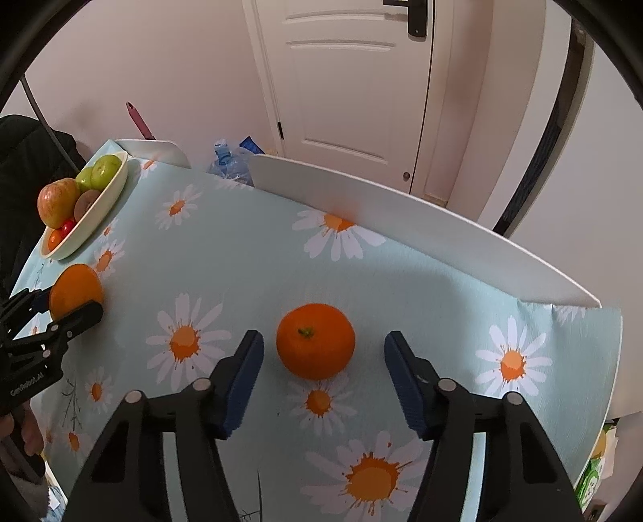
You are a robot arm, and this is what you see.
The range from the camera to the point at (140, 175) is ten inches.
The range from the camera to the point at (292, 183) is six inches.
The range from the camera to the point at (317, 203) is six inches.
